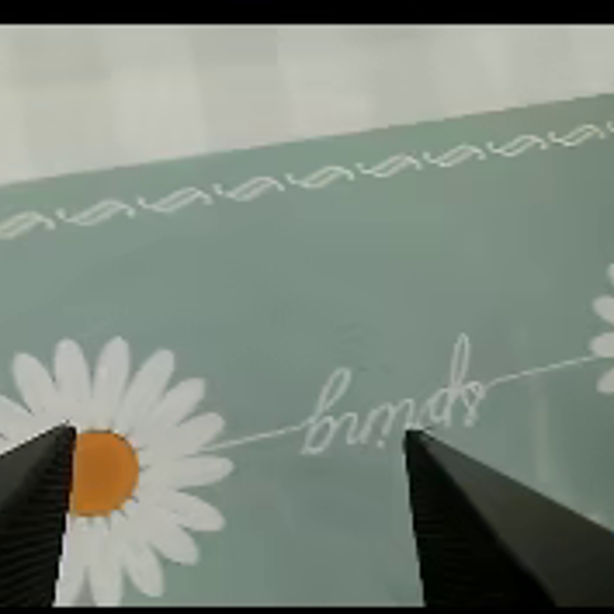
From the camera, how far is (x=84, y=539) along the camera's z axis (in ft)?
1.14

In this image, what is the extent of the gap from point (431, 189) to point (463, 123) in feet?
0.12

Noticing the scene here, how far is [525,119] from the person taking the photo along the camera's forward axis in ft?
1.41

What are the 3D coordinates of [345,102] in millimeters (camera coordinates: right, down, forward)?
(18, -97, 399)

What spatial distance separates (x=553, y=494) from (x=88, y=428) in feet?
0.77

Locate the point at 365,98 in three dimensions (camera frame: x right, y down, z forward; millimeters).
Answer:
(28, -99, 403)

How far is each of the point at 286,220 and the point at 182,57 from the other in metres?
0.09

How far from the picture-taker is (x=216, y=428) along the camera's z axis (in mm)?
370

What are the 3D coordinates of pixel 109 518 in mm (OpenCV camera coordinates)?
(-85, 91, 351)

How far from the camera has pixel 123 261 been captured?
36.0cm

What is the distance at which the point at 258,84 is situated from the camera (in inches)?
15.17

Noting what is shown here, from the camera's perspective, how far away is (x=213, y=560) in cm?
36.5

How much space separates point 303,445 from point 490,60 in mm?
212

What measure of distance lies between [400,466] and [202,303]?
12.3 centimetres

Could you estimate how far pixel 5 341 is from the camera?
1.120 feet

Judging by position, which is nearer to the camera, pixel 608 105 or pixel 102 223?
pixel 102 223

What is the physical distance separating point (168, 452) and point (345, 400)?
0.09 m

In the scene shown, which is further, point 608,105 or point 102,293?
point 608,105

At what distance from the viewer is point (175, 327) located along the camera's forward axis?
36.6cm

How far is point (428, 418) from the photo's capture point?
15.97 inches
